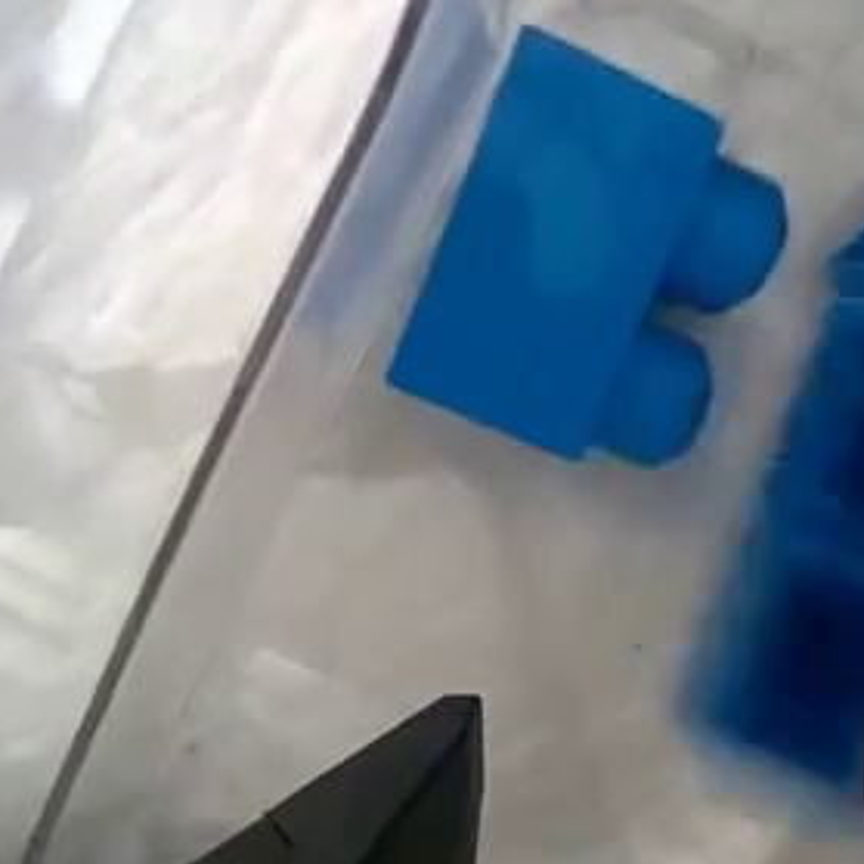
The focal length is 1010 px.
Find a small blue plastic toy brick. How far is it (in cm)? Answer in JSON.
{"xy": [608, 221], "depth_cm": 17.6}
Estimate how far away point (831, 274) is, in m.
0.212
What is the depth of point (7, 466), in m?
0.213
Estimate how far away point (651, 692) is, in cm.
24.6
